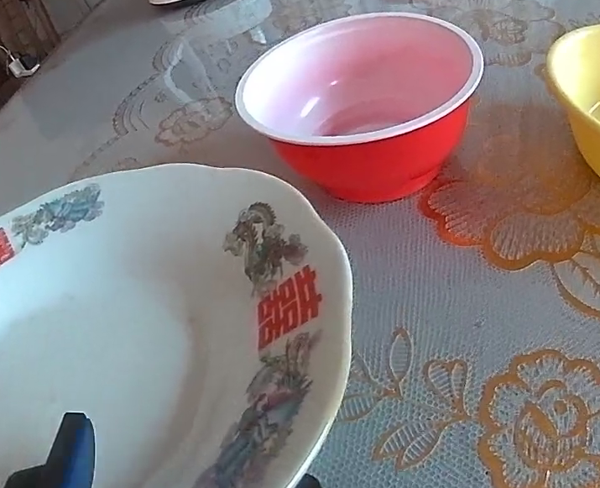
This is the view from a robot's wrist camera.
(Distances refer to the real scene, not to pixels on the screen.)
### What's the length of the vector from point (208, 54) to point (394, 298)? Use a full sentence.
Going straight from point (208, 54) to point (394, 298) covers 29.8 cm.

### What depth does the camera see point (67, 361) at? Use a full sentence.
Measured from the camera, point (67, 361) is 15.7 cm away.

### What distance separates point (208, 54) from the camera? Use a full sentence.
From the viewpoint of this photo, point (208, 54) is 41.2 cm away.

